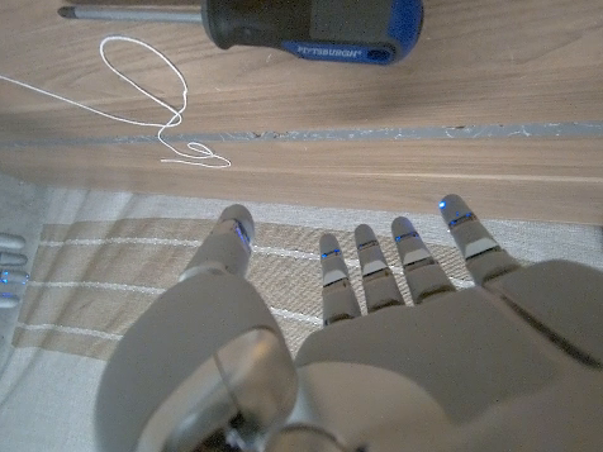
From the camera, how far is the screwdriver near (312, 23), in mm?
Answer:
151 millimetres
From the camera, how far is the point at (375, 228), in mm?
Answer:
510 millimetres
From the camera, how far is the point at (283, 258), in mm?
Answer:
550 millimetres
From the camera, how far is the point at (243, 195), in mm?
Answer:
555 millimetres
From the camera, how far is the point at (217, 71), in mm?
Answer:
230 millimetres
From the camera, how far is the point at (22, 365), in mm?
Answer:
703 millimetres
